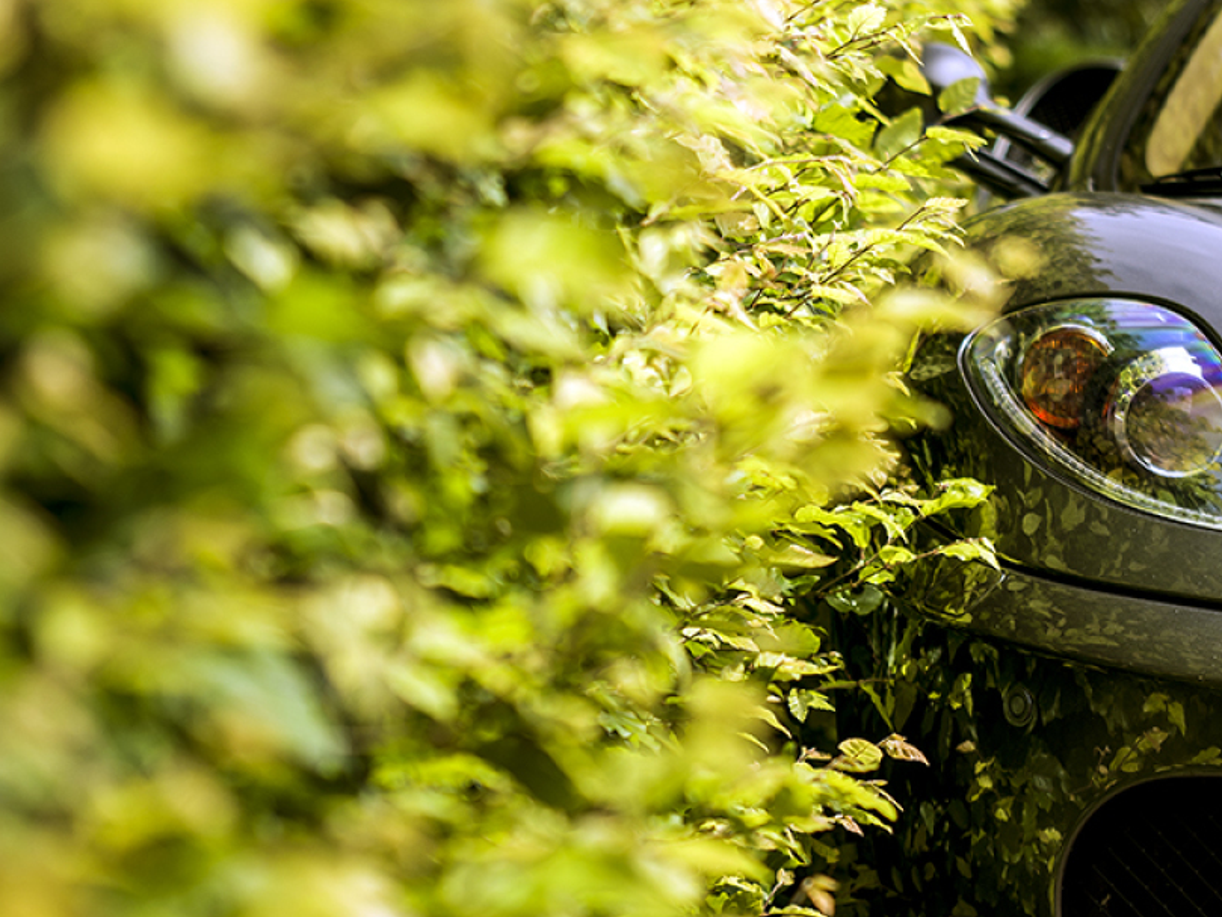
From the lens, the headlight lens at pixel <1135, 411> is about 2.14 metres away.
